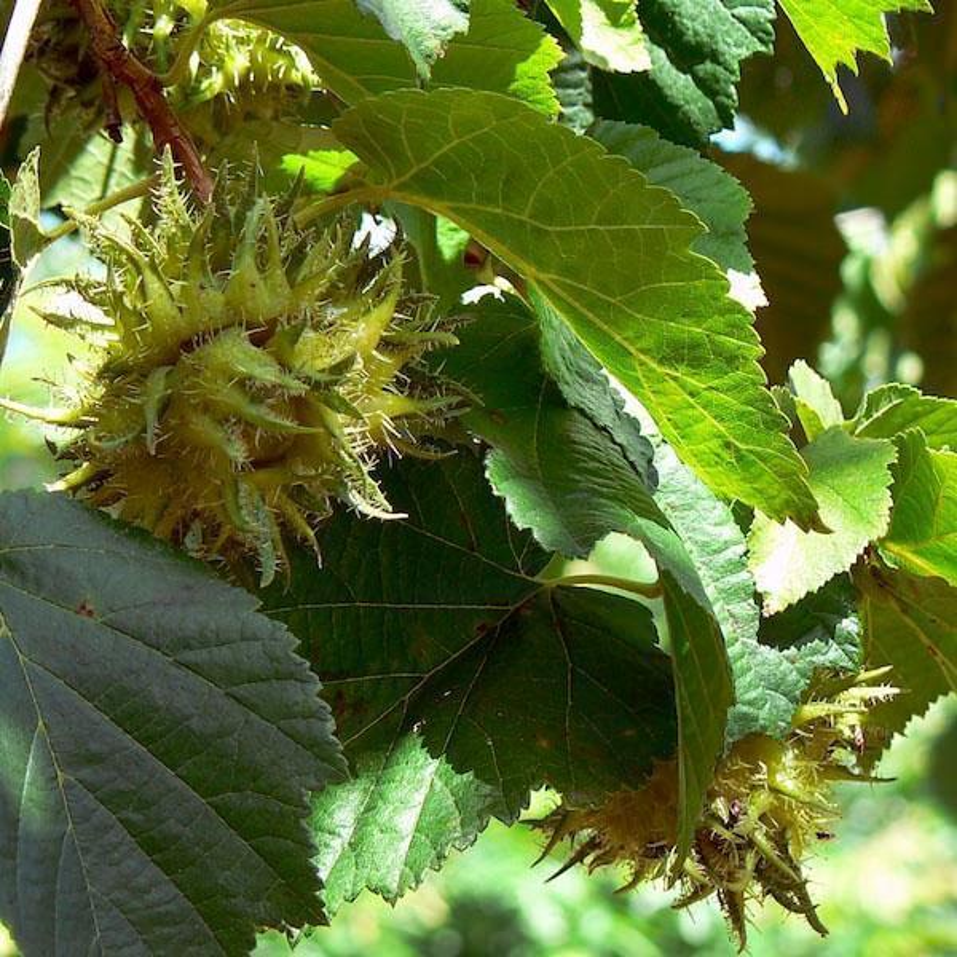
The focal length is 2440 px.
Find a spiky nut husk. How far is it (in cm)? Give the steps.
Pixel: (243, 372)
Opposite edges: (86, 382), (453, 340)
Size in pixels = sqrt((453 - 86)**2 + (382 - 340)**2) = 369 px
Real size ~ 5.2 cm
Distance from the camera = focal length * real size / size in pixels = 2440 * 5.2 / 369 = 34.4 cm
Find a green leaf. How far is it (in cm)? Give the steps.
Pixel: (589, 508)
Opposite edges: (484, 311), (718, 752)
Size in pixels = sqrt((718 - 484)**2 + (752 - 311)**2) = 499 px
Real size ~ 7.6 cm
Distance from the camera = focal length * real size / size in pixels = 2440 * 7.6 / 499 = 37.2 cm
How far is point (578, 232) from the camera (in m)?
0.362
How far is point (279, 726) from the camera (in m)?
0.347
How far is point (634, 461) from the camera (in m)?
0.377
